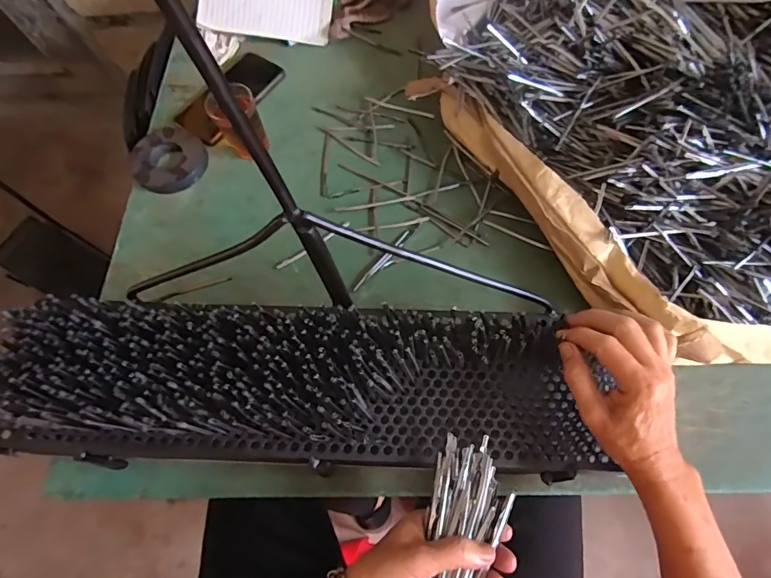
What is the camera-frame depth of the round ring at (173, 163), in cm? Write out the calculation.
Opposite edges: (129, 158), (208, 158)
True span across the view ~ 10.7 cm
Span in the image = 208 - 129 = 79 px
Focal length ~ 460 px
Distance from the camera = focal length * true span / span in the image = 460 * 10.7 / 79 = 62.3 cm
